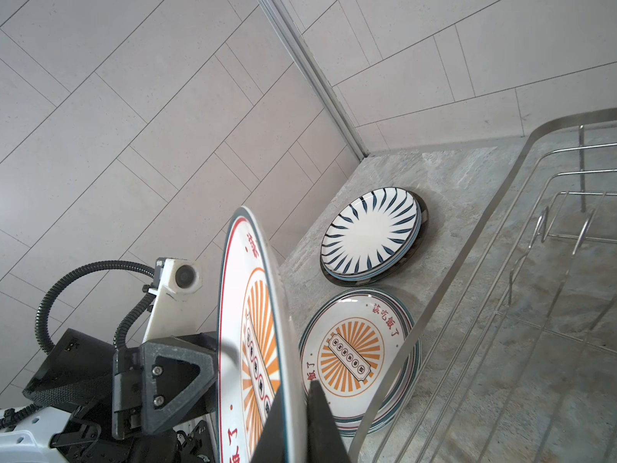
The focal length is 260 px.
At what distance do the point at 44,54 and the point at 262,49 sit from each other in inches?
16.77

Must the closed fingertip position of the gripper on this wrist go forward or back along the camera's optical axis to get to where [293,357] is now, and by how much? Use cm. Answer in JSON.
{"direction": "back", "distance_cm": 1.9}

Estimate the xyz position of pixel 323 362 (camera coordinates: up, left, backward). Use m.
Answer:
(-0.193, -0.022, -0.399)

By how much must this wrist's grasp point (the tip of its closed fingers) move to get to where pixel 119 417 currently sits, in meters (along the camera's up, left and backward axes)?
(-0.079, 0.141, -0.095)

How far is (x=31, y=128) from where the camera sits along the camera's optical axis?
0.47m

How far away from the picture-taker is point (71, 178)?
1.669 feet

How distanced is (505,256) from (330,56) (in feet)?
1.82

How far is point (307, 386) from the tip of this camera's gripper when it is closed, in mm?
333

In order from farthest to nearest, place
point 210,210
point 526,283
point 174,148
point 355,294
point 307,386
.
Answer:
point 210,210 → point 174,148 → point 355,294 → point 307,386 → point 526,283

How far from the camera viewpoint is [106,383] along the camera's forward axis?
0.24 metres

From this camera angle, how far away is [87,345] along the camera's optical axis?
0.23 m

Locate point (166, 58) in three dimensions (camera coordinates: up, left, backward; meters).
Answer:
(0.345, 0.305, -0.563)

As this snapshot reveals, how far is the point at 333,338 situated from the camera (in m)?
0.42

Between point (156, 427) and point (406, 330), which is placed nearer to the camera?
point (156, 427)

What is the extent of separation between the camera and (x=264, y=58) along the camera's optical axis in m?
0.66

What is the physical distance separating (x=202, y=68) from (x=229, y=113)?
0.322 feet

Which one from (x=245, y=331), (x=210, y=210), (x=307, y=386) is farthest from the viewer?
(x=210, y=210)

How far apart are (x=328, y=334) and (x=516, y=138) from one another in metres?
0.46

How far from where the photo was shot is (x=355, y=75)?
64.4cm

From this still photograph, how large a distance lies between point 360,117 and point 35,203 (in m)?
0.76

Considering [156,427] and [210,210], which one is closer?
[156,427]

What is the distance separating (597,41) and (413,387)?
46.1 cm

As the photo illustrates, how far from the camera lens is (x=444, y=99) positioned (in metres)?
0.55

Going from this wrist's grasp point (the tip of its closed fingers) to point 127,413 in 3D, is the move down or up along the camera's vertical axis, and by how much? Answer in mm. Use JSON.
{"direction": "down", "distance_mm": 78}

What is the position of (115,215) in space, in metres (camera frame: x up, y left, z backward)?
(0.032, 0.427, -0.553)

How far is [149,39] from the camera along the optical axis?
54.5cm

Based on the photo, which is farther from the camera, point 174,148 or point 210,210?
point 210,210
